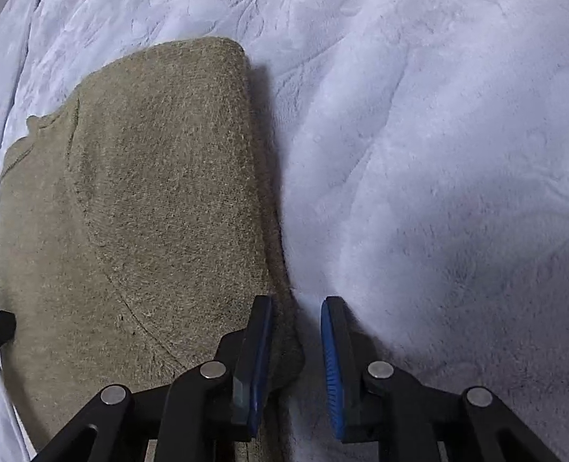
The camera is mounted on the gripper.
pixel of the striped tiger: Not visible
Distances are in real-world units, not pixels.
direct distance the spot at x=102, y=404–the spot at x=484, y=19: 15.6 centimetres
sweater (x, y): x=144, y=208
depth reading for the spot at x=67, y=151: 15.5 centimetres
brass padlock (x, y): Brass padlock not visible
